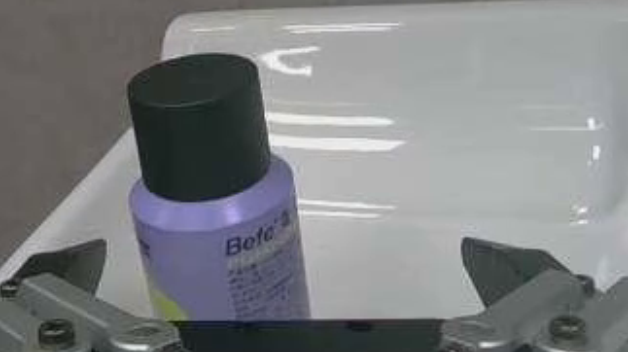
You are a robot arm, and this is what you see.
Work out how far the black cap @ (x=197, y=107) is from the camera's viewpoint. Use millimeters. approx. 171 mm
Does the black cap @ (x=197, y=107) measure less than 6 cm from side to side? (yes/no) yes
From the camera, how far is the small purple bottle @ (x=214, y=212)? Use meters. approx. 0.175 m
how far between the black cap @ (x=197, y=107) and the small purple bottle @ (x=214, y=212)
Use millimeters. approx. 25 mm
